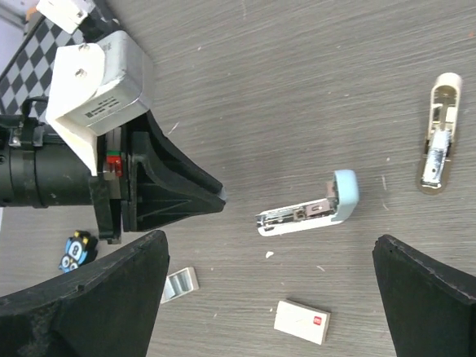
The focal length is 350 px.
The stapler at pixel (306, 215) lies roughly 22.5 centimetres from the fingertips.
The approach depth from the fingertips to the tan rounded block at pixel (439, 134) is about 17.7 centimetres.
In the left-right direction, the tan rounded block at pixel (439, 134) is displaced from the claw by 15.7 centimetres to the right.
